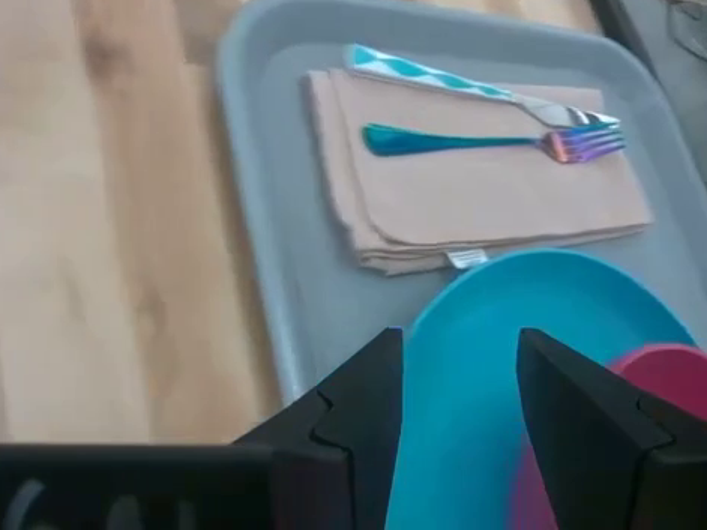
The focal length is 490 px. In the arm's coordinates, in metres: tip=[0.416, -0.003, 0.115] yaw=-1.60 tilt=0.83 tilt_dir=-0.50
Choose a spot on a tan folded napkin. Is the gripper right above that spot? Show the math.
Tan folded napkin: at (476, 192)
Where the gripper would land: (310, 394)
Offset right in the image ≈ 0.088 m
Offset up in the image ≈ 0.118 m
Image right, in the arm's axes = (cos(yaw), sin(yaw)) = (cos(-1.60), sin(-1.60)) = (-0.029, -1.000)
Image up, in the arm's axes = (-sin(yaw), cos(yaw)) = (1.000, -0.029)
Move = offset right * image right + offset up * image up = 0.088 * (-0.029, -1.000) + 0.118 * (1.000, -0.029) = (0.115, -0.091) m
Goal = tip + move = (0.416, -0.003) + (0.115, -0.091) = (0.531, -0.094) m
Distance to move = sqrt(0.115^2 + (-0.091)^2) = 0.147 m
Lined up (within 0.02 m)? 0.147 >= 0.02, so no
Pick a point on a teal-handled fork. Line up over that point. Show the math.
Teal-handled fork: at (491, 140)
Where the gripper would land: (310, 394)
Offset right in the image ≈ 0.103 m
Offset up in the image ≈ 0.161 m
Image right, in the arm's axes = (cos(yaw), sin(yaw)) = (cos(-1.60), sin(-1.60)) = (-0.029, -1.000)
Image up, in the arm's axes = (-sin(yaw), cos(yaw)) = (1.000, -0.029)
Move = offset right * image right + offset up * image up = 0.103 * (-0.029, -1.000) + 0.161 * (1.000, -0.029) = (0.158, -0.108) m
Goal = tip + move = (0.416, -0.003) + (0.158, -0.108) = (0.574, -0.111) m
Distance to move = sqrt(0.158^2 + (-0.108)^2) = 0.191 m
Lined up before moving (within 0.02 m)? 0.191 >= 0.02, so no
